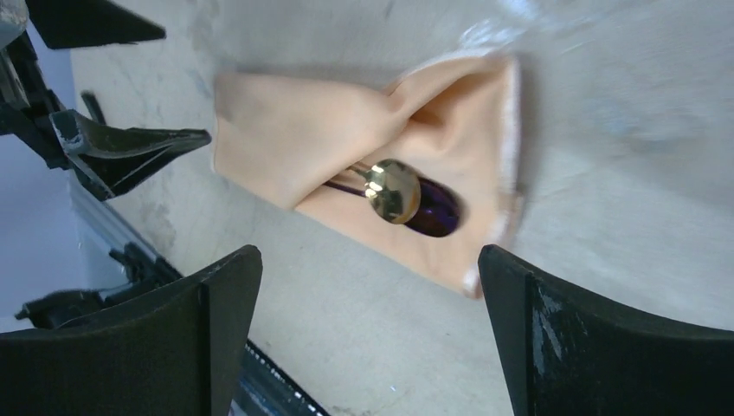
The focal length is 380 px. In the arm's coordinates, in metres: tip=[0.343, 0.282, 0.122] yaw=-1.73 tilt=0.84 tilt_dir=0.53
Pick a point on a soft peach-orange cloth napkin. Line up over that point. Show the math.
Soft peach-orange cloth napkin: pixel (301, 127)
Going straight down, the gripper lands at: (456, 206)
Gap right in the image ~ -0.114 m
Gap up in the image ~ 0.041 m
Image right, in the arm's axes = (cos(yaw), sin(yaw)) = (cos(-1.73), sin(-1.73)) = (-0.159, -0.987)
Image up, in the arm's axes = (-sin(yaw), cos(yaw)) = (0.987, -0.159)
Move = gap right * image right + gap up * image up = -0.114 * (-0.159, -0.987) + 0.041 * (0.987, -0.159) = (0.059, 0.106) m
Goal = tip + move = (0.343, 0.282) + (0.059, 0.106) = (0.402, 0.388) m
Distance to move = sqrt(0.059**2 + 0.106**2) = 0.121 m
Lined up before moving (within 0.02 m)? 0.121 >= 0.02, so no
